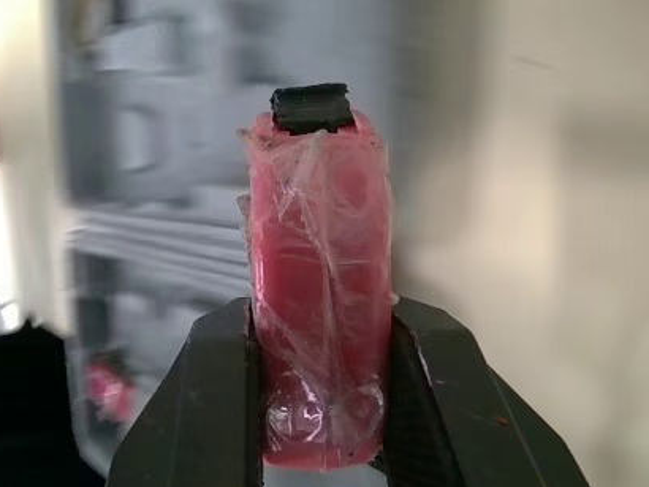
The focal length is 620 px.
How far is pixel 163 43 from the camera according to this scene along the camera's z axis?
24.2 cm

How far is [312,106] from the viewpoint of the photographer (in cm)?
8.2

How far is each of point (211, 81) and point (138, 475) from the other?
7.28 inches

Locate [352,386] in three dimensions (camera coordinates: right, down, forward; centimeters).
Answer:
(0.4, 1.8, 7.9)

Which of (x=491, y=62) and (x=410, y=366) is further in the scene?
(x=491, y=62)

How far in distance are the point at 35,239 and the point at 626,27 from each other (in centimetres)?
36.8

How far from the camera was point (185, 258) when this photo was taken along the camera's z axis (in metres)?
0.237

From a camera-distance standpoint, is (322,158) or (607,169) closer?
(322,158)

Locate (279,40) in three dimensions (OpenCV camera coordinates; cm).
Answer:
(-1.5, -6.5, 20.0)

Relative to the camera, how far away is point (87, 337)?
30.9 cm

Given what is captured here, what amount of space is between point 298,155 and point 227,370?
0.028 metres

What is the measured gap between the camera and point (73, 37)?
28.8cm

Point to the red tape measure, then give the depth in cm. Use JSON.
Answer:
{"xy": [317, 299], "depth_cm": 7.7}

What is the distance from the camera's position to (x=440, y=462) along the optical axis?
0.209ft

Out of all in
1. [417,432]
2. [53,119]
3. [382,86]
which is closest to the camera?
[417,432]

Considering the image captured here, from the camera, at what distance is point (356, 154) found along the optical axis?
7.7cm

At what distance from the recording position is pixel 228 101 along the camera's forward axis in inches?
8.55
